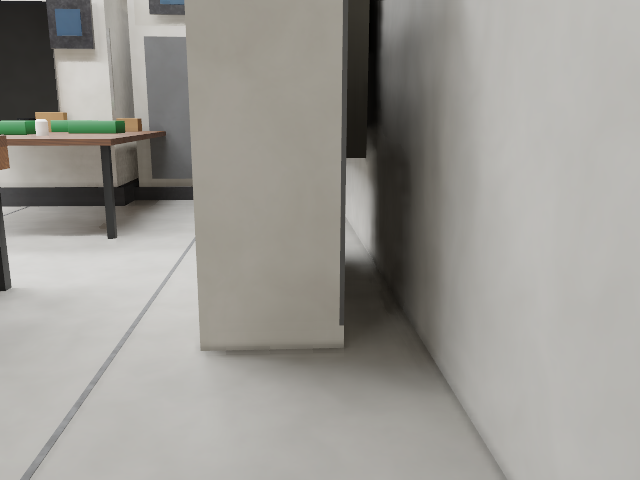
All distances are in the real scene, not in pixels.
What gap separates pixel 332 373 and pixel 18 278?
2.241 m

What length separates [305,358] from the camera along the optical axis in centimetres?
228.3

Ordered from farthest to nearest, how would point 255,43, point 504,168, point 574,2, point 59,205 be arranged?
point 59,205 > point 255,43 > point 504,168 > point 574,2

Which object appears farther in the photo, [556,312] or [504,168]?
[504,168]

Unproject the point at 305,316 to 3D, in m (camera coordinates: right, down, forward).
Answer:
(-0.060, 0.318, 2.348)

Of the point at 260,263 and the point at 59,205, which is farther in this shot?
the point at 59,205

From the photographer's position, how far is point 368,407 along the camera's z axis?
6.241ft

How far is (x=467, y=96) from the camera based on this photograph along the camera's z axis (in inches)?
71.82

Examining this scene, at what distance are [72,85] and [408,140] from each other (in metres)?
4.455

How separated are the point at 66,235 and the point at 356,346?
3143 mm

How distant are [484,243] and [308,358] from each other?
3.057 ft

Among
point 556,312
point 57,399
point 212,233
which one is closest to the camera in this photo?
point 556,312

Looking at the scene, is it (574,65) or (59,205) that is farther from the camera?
(59,205)

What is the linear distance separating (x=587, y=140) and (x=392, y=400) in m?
1.161

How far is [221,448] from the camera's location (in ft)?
5.467

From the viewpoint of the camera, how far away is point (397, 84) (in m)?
2.934

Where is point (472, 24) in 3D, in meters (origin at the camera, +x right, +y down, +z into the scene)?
(0.478, -0.676, 1.769)

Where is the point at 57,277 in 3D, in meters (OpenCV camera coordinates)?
(-1.583, 0.226, 3.403)

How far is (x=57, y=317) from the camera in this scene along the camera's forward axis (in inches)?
107.65

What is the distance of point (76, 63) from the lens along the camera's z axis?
577.1cm

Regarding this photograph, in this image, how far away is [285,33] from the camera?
2.102 metres

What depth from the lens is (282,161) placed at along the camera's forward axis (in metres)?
2.203

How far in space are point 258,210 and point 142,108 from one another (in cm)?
460.9
